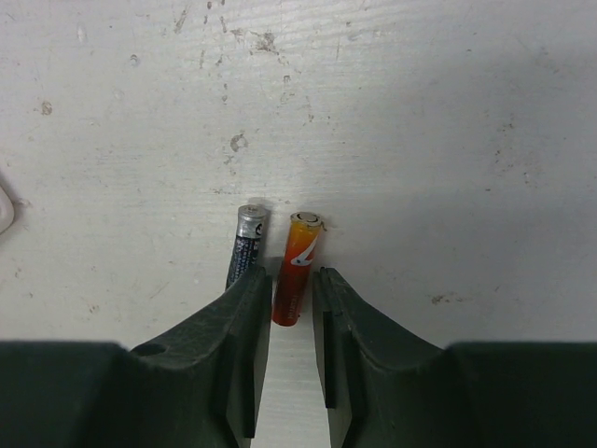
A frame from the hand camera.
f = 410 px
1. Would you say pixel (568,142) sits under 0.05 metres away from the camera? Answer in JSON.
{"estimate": false}
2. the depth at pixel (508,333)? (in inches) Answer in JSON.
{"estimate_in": 6}
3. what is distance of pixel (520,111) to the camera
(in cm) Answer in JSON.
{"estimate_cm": 12}
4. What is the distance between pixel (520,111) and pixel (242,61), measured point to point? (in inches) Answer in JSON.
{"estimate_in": 3}
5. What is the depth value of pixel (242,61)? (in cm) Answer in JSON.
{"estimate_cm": 13}
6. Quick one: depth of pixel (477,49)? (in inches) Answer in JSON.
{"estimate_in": 5}
